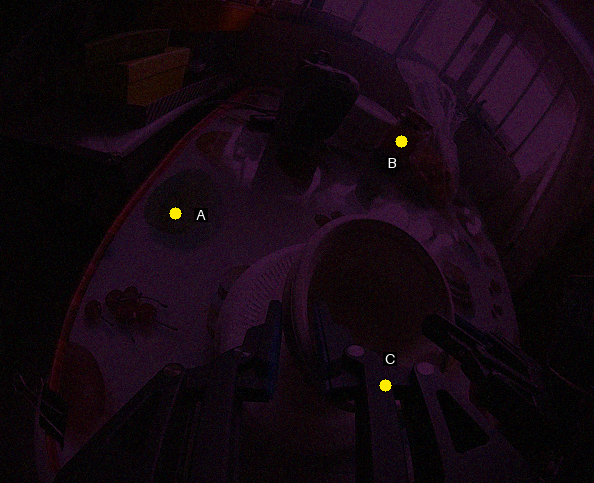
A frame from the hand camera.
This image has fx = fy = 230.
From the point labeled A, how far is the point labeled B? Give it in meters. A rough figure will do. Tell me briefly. They're about 0.38 m apart.
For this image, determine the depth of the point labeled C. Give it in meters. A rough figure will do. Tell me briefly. It's about 0.06 m away.
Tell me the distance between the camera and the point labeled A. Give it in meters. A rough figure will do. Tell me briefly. It's 0.20 m away.
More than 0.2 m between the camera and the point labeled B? yes
